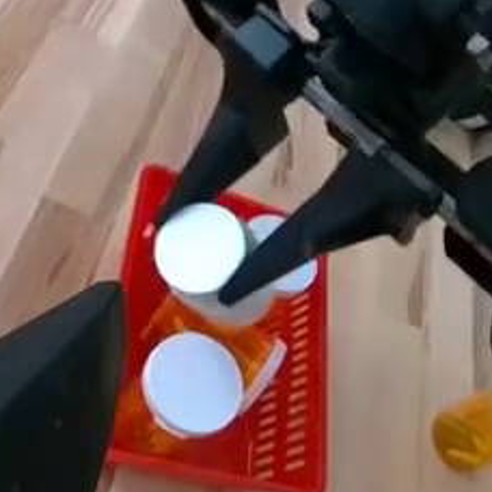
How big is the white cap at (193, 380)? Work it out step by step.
Actual size ≈ 4.5 cm
Edges: (193, 333), (193, 436)
Size in the image = 436 − 333 = 103 px
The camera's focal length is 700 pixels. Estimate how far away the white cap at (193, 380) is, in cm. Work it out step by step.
Depth = focal length × actual size ÷ size in the image = 700 × 4.5 ÷ 103 = 30.6 cm
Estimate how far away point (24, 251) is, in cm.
37.4
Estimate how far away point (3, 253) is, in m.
0.367
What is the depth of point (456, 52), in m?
0.226
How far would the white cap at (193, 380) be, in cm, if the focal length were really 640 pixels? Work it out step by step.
Depth = focal length × actual size ÷ size in the image = 640 × 4.5 ÷ 103 = 28.0 cm
